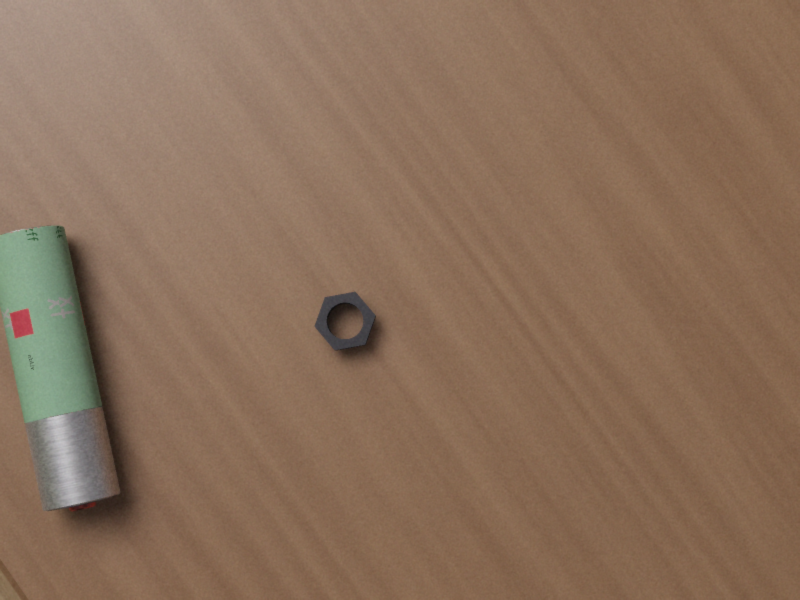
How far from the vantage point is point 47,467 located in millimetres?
370

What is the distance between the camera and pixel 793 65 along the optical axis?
39.1 centimetres

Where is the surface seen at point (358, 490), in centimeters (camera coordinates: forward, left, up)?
(38.7, 1.0, -4.6)

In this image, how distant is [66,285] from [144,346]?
2.5 cm

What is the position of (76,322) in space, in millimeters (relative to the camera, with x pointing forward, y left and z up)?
(376, 76, -5)

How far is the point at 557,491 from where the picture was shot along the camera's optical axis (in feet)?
1.268

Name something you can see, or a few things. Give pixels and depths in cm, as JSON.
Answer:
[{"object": "battery", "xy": [54, 370], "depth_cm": 37.1}]

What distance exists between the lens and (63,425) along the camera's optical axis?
1.213 feet

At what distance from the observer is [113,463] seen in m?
0.378

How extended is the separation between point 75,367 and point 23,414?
0.017m

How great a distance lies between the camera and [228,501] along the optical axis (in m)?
0.387

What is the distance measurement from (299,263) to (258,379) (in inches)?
1.17

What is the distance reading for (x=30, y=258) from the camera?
372mm

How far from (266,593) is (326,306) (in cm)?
7.0

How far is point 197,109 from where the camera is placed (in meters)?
0.391
